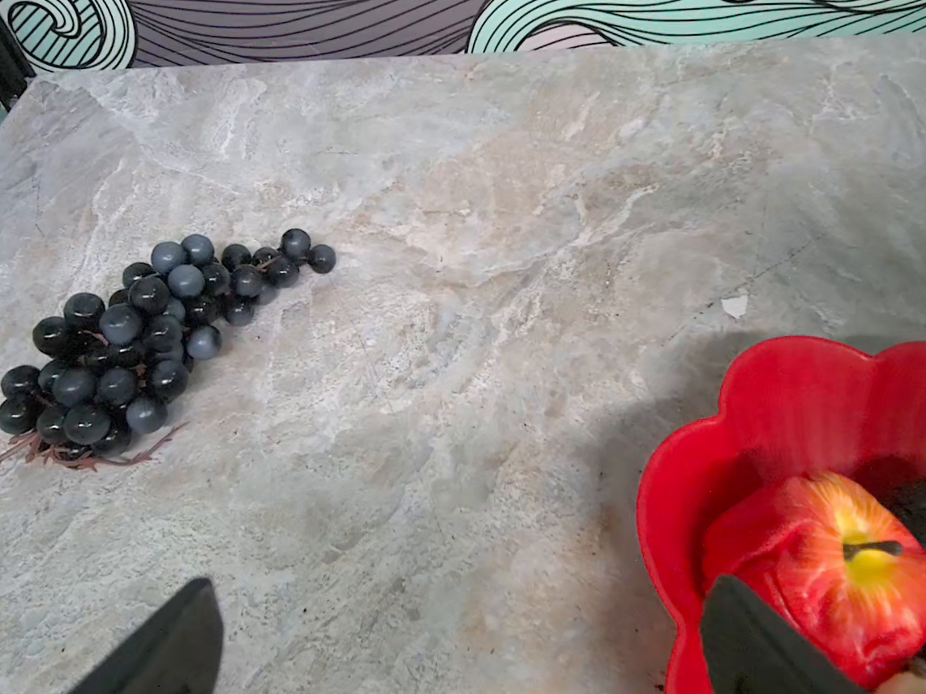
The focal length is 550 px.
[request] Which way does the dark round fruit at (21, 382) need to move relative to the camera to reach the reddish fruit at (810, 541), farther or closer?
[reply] Closer
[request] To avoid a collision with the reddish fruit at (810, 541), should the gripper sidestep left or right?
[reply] Left
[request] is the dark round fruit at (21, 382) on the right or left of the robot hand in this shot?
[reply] Left
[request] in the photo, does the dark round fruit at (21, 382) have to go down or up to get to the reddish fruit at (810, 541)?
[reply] Down
